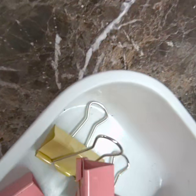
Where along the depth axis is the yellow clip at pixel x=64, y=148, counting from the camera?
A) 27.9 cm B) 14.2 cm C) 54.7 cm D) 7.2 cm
B
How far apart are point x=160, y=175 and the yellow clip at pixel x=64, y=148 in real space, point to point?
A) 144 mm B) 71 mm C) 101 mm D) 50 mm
C
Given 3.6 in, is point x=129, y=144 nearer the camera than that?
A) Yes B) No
B
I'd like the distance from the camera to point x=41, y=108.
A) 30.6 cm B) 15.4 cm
B
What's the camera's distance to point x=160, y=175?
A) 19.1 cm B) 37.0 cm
A
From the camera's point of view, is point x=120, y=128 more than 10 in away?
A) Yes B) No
B
